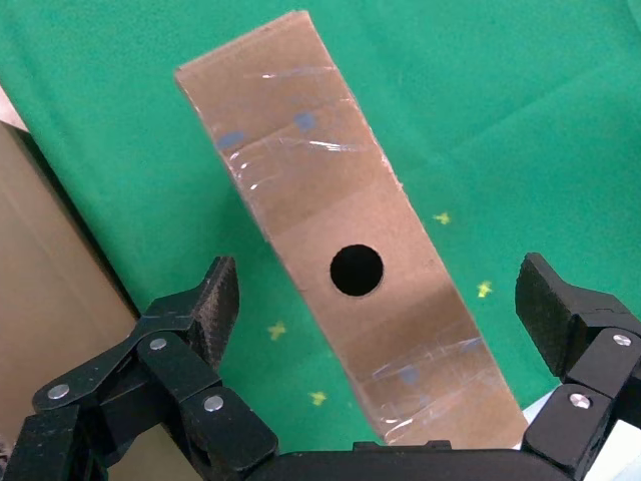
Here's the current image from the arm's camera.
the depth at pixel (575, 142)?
423 millimeters
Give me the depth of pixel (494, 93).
408 millimeters
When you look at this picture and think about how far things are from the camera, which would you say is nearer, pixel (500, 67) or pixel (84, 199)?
pixel (84, 199)
